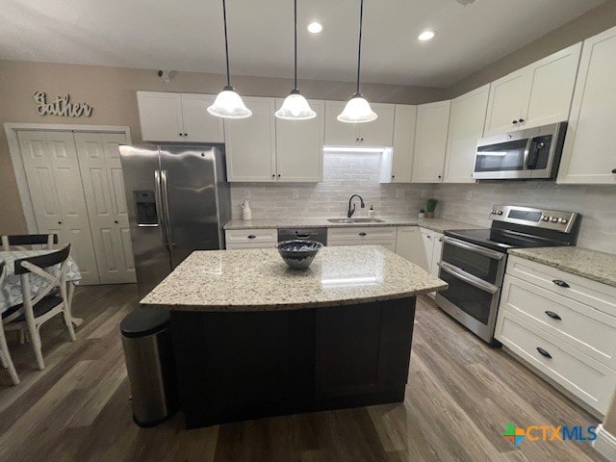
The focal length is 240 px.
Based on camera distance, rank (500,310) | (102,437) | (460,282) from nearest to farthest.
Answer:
(102,437) → (500,310) → (460,282)

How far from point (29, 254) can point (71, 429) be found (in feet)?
5.16

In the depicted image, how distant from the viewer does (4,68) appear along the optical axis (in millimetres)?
2762

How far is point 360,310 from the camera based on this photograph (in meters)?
1.40

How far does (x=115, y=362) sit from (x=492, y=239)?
3397mm

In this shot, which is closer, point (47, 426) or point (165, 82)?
point (47, 426)

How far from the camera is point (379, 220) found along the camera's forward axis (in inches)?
130

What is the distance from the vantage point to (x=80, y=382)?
5.72 ft

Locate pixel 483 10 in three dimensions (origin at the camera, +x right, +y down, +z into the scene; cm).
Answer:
(136, -170, 188)

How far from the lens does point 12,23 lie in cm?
211

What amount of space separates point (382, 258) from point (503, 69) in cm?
264

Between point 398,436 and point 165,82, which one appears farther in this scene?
point 165,82

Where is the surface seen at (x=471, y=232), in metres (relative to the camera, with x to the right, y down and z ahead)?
(1.70, 0.02, 2.54)

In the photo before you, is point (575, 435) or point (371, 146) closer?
point (575, 435)

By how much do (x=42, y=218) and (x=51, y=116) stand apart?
127 cm

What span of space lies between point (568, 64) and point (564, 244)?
135cm

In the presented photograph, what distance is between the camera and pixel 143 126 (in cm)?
281

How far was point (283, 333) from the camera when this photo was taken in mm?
1367

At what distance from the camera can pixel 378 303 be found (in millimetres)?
1395

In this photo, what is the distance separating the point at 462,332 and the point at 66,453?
2986mm

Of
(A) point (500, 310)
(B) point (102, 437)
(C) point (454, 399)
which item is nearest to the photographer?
(B) point (102, 437)

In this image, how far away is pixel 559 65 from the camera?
1824mm

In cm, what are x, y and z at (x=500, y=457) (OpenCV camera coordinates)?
(101, 119, 127)
